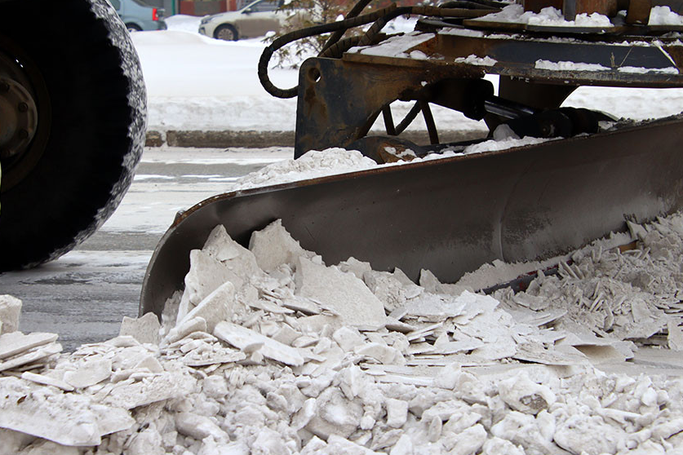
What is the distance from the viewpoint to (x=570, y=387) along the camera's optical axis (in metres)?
2.50

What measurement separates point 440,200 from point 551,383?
1.11m

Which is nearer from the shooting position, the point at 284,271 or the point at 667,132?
the point at 284,271

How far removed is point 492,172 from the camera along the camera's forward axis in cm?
359

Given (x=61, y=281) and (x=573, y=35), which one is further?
(x=61, y=281)

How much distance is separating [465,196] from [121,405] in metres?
1.74

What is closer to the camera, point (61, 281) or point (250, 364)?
point (250, 364)

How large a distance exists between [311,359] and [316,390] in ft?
0.67

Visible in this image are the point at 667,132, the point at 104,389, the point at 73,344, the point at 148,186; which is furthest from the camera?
the point at 148,186

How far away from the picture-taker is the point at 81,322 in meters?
3.73

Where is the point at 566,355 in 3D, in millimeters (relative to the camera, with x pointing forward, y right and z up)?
(2904, 646, -369)

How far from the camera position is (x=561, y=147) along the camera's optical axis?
3767 mm

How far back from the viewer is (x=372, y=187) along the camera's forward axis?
317 centimetres

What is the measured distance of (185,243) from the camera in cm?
287

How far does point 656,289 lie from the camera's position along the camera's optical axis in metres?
3.67

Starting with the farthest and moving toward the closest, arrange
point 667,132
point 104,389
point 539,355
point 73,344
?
point 667,132
point 73,344
point 539,355
point 104,389

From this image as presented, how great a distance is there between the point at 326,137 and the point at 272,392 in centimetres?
139

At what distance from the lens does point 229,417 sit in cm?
233

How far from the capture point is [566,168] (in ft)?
12.9

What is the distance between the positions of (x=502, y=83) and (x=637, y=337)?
1395mm

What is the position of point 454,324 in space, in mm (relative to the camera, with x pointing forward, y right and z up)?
(3001, 337, -290)

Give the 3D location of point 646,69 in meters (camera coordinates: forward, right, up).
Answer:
(3.01, 0.91, 0.47)

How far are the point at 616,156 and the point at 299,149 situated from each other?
54.2 inches
